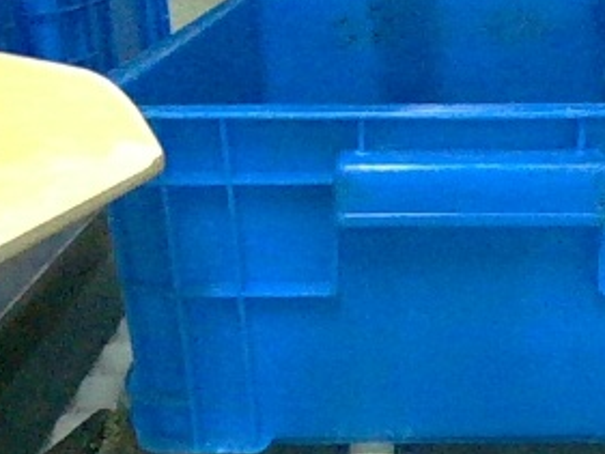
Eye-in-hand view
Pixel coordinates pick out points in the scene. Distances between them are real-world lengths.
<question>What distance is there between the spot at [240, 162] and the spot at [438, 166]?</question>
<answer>About 7.8 cm apart.</answer>
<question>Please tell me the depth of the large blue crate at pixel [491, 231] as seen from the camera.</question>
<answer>I'd say 33.9 cm.</answer>
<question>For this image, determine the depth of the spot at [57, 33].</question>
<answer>Approximately 85.7 cm.</answer>
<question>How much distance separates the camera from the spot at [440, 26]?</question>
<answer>72.6 cm, roughly.</answer>
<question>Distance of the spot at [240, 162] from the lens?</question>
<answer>I'd say 34.2 cm.</answer>
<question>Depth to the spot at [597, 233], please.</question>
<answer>33.5 cm from the camera.</answer>
